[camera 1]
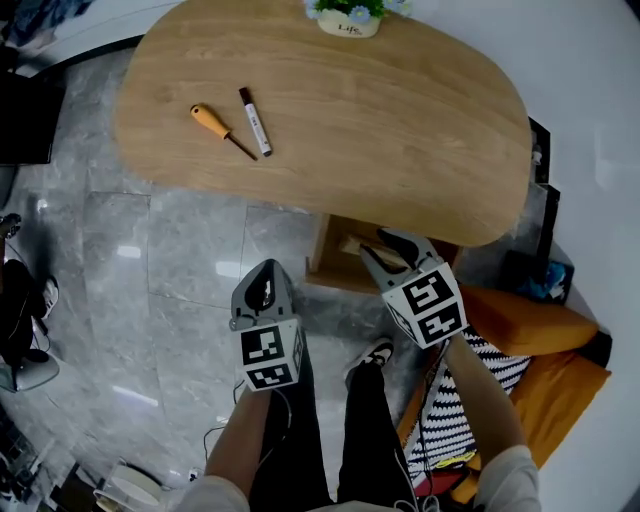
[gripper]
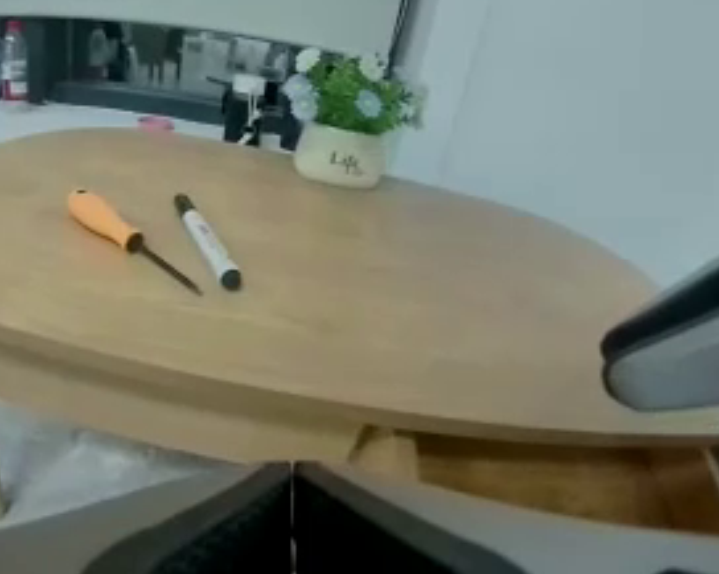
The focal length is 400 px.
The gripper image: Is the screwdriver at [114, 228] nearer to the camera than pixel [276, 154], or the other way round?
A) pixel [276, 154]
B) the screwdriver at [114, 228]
B

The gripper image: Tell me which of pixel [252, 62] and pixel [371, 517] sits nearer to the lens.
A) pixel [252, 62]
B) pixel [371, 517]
B

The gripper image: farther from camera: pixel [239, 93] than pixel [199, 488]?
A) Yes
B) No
A

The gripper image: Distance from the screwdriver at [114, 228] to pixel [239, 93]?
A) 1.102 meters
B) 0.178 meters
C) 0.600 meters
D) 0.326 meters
C

